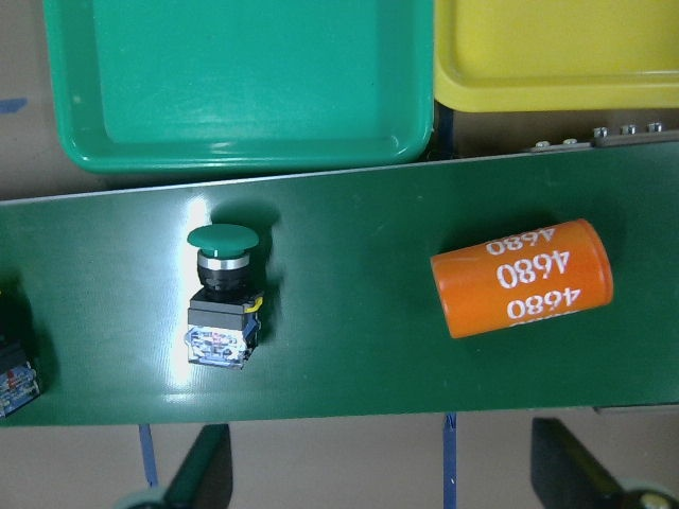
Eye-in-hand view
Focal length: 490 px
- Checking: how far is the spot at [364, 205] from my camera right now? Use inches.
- Approximately 11.1 in
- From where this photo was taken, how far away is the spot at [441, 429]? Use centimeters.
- Approximately 37.6 cm
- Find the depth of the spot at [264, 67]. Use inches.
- Approximately 13.1 in
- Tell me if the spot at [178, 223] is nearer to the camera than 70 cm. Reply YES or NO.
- YES
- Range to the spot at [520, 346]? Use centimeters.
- Approximately 28.5 cm
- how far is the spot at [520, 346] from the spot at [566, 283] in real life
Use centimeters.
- Approximately 6.2 cm
